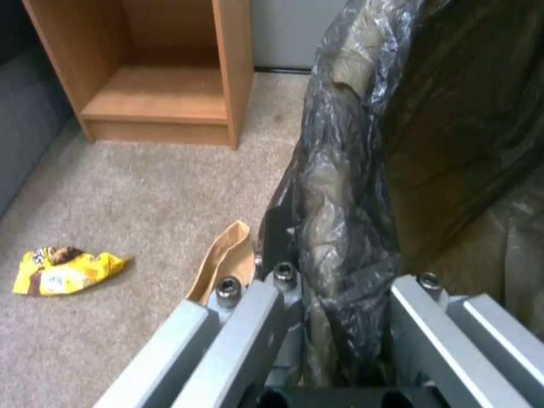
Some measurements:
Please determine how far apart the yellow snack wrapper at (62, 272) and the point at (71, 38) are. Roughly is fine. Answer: 16 in.
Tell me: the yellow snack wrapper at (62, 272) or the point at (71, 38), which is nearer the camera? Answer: The yellow snack wrapper at (62, 272).
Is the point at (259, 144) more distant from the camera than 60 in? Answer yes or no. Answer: No.
